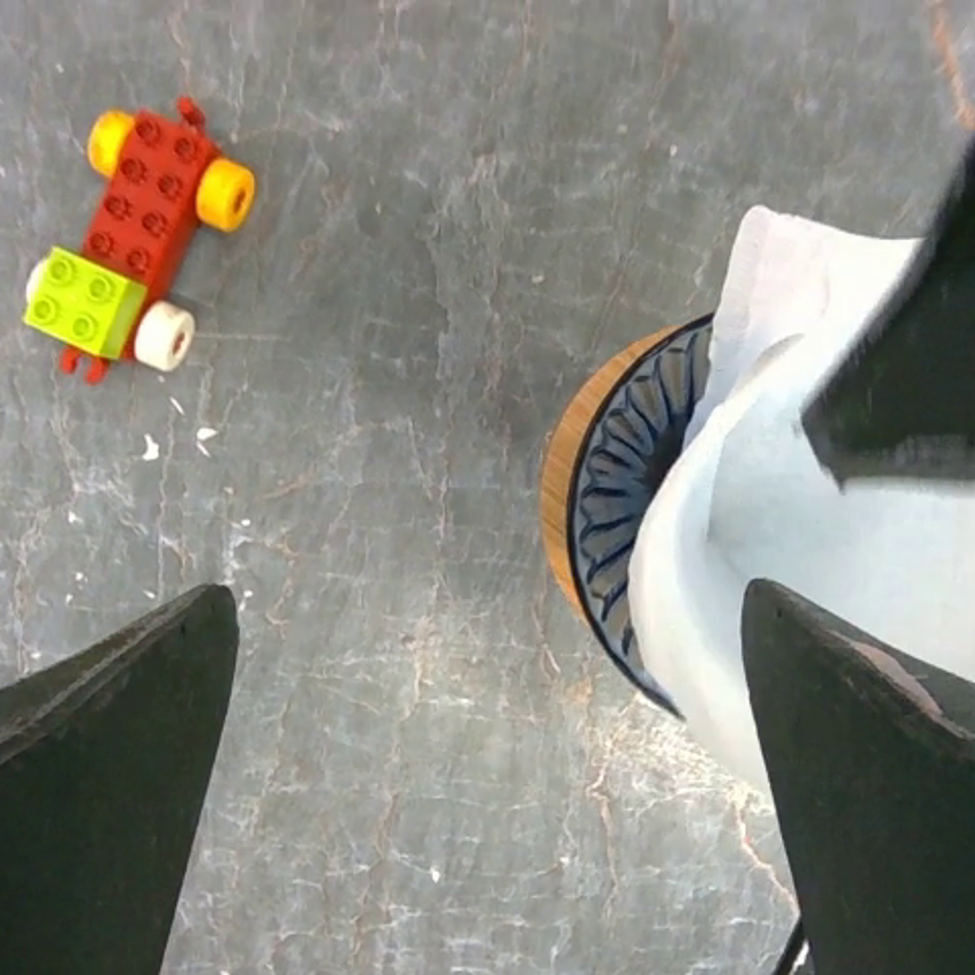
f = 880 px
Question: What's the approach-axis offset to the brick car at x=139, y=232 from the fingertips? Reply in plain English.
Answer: 222 millimetres forward.

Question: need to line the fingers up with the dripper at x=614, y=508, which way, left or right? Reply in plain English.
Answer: That's right.

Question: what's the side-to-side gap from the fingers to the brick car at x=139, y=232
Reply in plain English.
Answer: Looks like 139 millimetres to the left.

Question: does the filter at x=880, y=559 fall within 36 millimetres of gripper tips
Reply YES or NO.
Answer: NO

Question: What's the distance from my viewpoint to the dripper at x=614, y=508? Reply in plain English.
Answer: 189 millimetres.

